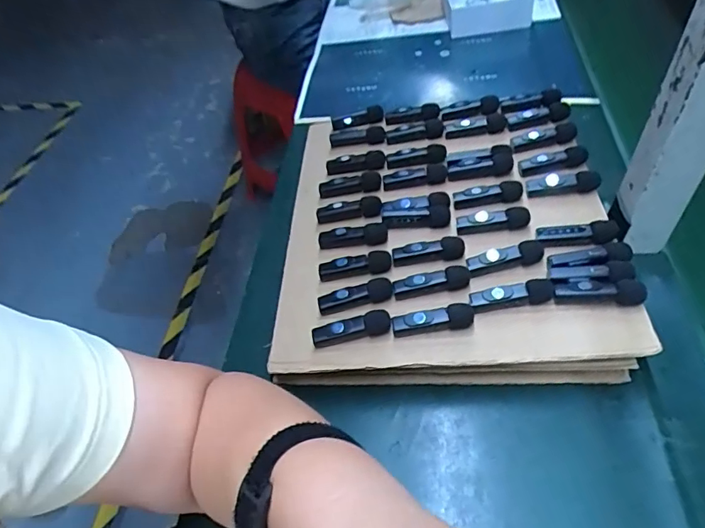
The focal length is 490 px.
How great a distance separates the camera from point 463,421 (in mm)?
386

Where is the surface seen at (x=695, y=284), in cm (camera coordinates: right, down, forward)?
(30.7, 1.8, 43.2)

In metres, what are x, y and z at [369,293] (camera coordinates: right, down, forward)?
(0.015, 0.025, 0.414)

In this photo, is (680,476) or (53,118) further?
(53,118)

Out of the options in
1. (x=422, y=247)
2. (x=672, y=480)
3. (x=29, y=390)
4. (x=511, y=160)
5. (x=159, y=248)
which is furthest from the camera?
(x=159, y=248)

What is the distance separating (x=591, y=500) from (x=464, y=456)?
0.294ft

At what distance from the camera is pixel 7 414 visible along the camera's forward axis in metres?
0.21

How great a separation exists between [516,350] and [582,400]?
0.220ft

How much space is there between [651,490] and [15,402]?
387 mm

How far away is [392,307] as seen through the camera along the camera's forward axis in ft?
1.38

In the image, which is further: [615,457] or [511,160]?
[511,160]

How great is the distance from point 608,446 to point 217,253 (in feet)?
4.42

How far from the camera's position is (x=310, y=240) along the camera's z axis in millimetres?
677

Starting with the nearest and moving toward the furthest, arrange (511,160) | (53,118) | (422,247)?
(422,247), (511,160), (53,118)

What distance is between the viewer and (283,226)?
542mm

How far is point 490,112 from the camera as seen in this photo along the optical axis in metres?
0.54

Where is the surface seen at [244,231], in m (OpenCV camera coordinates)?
(-0.347, -0.103, 1.568)

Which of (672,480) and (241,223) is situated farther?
(241,223)

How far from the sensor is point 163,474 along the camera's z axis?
28.8 centimetres

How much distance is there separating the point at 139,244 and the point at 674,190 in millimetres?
1487

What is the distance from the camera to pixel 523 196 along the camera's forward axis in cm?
45.6

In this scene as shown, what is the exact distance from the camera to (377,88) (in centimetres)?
71.6

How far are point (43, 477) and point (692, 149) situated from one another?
1.501 feet
